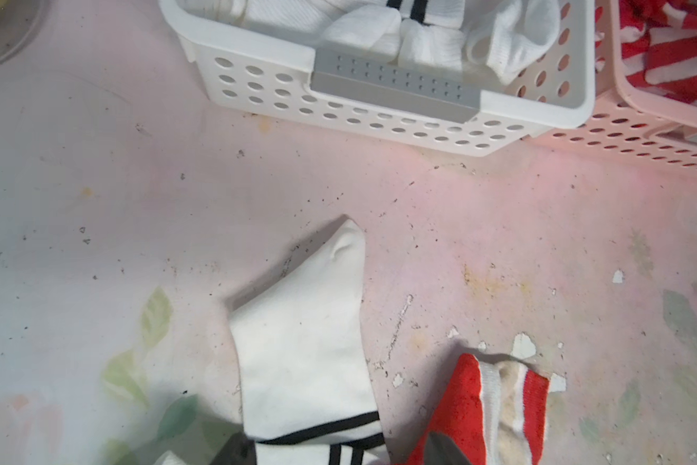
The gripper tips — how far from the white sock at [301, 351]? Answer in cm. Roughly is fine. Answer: 12
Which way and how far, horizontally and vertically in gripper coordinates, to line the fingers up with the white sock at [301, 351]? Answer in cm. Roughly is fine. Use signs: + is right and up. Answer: (-2, -7)
